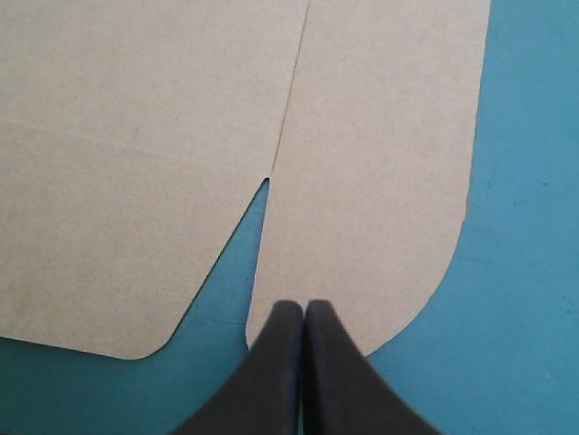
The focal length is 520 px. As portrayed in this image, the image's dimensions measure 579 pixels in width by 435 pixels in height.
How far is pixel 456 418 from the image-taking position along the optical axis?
0.778ft

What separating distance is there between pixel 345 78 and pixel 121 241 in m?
0.14

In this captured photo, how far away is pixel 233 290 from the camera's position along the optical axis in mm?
246

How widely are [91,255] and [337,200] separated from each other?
4.69 inches

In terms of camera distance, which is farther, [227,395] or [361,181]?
[361,181]

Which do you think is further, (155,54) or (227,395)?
(155,54)

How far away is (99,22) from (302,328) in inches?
9.11

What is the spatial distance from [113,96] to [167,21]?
5.0cm

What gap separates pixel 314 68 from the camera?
270mm

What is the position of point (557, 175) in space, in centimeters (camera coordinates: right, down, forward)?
(13.6, -2.1, 26.3)

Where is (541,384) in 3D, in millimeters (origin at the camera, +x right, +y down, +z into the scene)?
(115, 76, 241)

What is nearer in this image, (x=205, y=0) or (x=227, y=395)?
(x=227, y=395)

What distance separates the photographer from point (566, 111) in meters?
0.27

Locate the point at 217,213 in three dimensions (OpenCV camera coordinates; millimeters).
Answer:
(-35, -2, 252)

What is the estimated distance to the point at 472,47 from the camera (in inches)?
10.86

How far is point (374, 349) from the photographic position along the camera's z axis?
0.24 meters

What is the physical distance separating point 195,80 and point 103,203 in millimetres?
77

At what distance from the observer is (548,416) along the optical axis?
238 millimetres

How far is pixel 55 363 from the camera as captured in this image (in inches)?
9.32

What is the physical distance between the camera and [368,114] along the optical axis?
266 millimetres

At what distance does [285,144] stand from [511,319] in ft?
0.45
